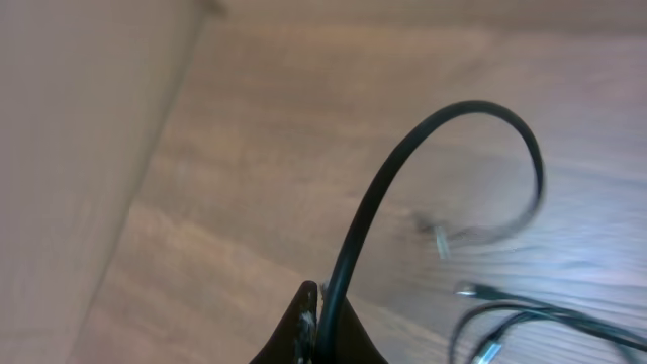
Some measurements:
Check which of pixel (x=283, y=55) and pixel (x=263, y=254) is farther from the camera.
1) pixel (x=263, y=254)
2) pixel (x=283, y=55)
2) pixel (x=283, y=55)

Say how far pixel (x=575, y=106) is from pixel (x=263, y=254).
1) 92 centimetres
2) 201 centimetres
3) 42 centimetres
3) 42 centimetres

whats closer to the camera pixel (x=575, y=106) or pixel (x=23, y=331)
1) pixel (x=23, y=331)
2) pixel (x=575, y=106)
2) pixel (x=575, y=106)

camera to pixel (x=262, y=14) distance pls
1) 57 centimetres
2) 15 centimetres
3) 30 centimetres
1) 57 centimetres

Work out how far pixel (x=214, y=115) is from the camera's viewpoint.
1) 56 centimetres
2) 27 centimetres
1) 56 centimetres

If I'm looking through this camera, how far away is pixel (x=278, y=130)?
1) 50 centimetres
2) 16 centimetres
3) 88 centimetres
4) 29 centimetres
1) 50 centimetres

